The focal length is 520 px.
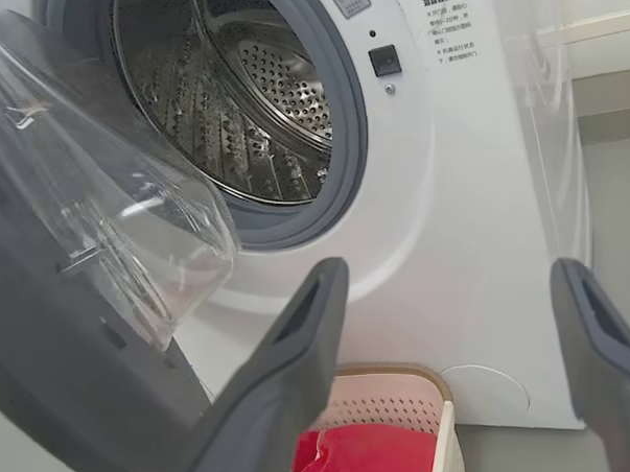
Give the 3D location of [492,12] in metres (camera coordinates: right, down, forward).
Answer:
(0.111, -0.142, 0.298)

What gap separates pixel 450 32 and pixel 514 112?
0.070m

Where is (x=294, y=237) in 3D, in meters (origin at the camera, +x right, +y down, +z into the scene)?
(-0.017, 0.002, 0.524)

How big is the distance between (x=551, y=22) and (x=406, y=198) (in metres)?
0.277

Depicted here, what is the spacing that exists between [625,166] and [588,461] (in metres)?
0.590

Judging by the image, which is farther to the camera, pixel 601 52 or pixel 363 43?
pixel 601 52

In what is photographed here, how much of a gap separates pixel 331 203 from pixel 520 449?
32.8 centimetres

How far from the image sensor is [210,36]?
0.736 m

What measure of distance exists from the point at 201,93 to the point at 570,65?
0.735m

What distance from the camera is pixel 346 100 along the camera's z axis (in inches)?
15.72

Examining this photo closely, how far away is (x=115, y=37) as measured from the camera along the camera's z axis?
0.541m

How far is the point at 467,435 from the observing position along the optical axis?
55.6 centimetres

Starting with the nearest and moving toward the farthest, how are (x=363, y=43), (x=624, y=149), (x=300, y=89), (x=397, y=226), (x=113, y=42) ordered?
1. (x=363, y=43)
2. (x=397, y=226)
3. (x=113, y=42)
4. (x=300, y=89)
5. (x=624, y=149)

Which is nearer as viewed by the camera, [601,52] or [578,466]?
[578,466]

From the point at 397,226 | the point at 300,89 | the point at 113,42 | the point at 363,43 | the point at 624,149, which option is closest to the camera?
the point at 363,43

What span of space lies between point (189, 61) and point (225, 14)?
79 millimetres

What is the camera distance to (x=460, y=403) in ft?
1.749

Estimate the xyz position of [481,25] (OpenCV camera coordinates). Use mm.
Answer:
(105, -135, 303)

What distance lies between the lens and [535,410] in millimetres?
494

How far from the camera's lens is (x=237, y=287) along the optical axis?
0.598m

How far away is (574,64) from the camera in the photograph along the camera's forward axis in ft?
3.123

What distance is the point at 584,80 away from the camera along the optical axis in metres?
0.973

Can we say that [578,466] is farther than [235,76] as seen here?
No
